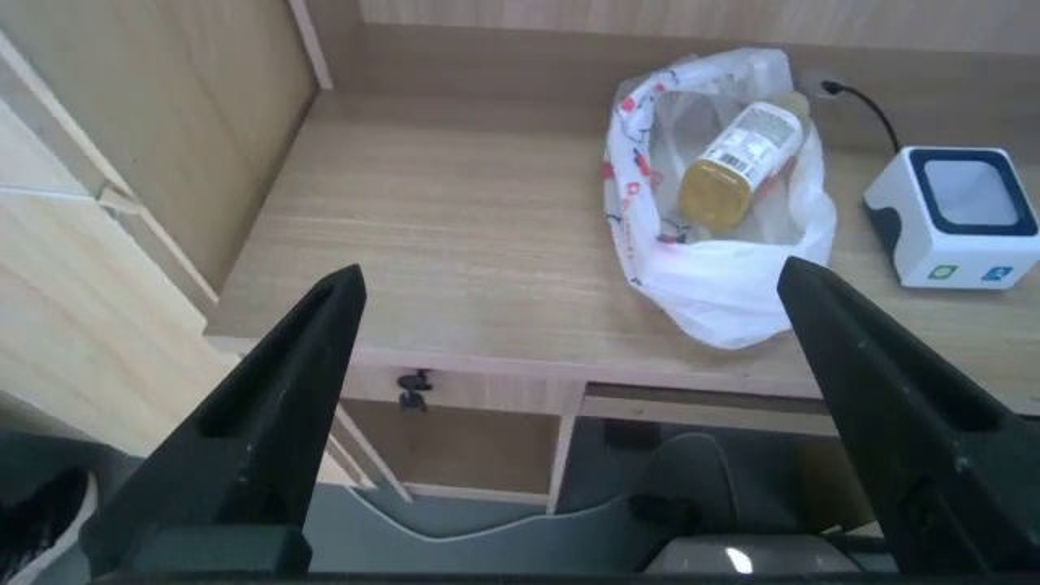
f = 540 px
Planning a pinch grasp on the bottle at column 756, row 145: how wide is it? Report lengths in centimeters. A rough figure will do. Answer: Around 6 cm.
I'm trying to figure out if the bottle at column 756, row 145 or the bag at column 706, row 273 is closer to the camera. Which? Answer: The bag.
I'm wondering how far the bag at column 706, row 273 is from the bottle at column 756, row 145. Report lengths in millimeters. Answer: Around 178 mm.
